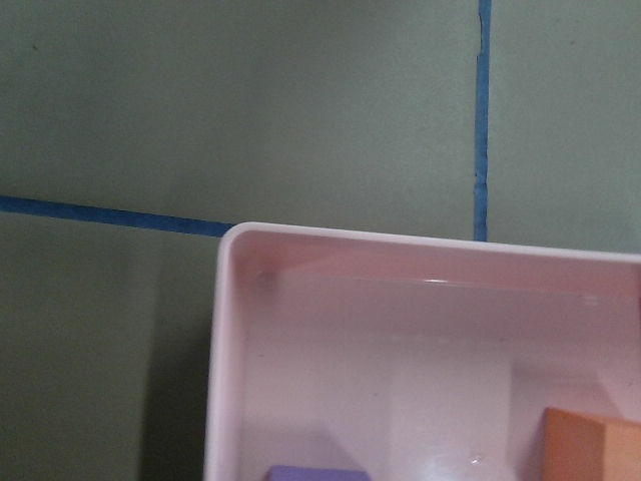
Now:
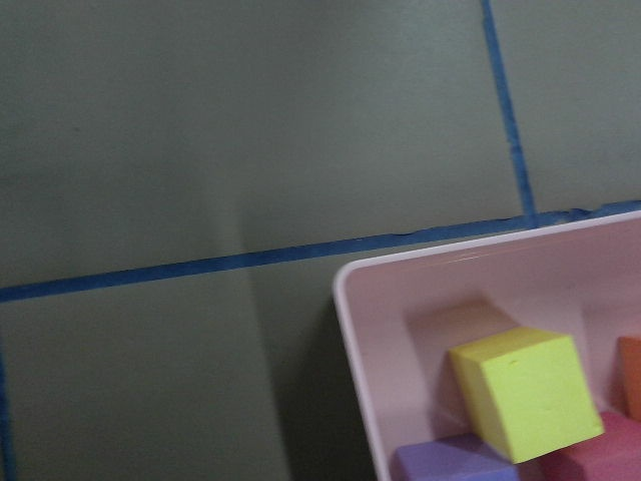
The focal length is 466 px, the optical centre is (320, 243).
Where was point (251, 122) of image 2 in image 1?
[259, 104]
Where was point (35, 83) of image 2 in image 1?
[53, 22]
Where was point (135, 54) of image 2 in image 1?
[159, 16]
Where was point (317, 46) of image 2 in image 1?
[340, 46]
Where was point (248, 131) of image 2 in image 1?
[254, 112]
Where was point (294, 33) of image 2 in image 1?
[320, 30]
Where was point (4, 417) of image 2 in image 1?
out of view
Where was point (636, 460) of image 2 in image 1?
out of view
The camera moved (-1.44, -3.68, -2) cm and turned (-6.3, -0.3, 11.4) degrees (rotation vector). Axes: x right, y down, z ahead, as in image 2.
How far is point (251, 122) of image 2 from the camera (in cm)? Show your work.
In image 1: (259, 104)
Lens distortion: small
Without the rotation = (259, 104) rotated by (6.3, 0.3, -11.4) degrees = (227, 62)
Parallax in y = 62 - 122 = -60 px
Pixels from centre = 62 - 243 = -181 px
Depth = (focal length * move down - pixels from centre * move ahead) / parallax = (466 * (-3.68) - (-181) * (-2)) / (-60) = (-1714.88 - 362) / (-60) = -2076.88 / (-60) = 34.6 cm
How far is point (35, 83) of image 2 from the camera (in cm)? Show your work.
In image 1: (53, 22)
Lens distortion: small
Without the rotation = (53, 22) rotated by (6.3, 0.3, -11.4) degrees = (-4, 18)
Parallax in y = 18 - 83 = -65 px
Pixels from centre = 18 - 243 = -225 px
Depth = (focal length * move down - pixels from centre * move ahead) / parallax = (466 * (-3.68) - (-225) * (-2)) / (-65) = (-1714.88 - 450) / (-65) = -2164.88 / (-65) = 33.3 cm
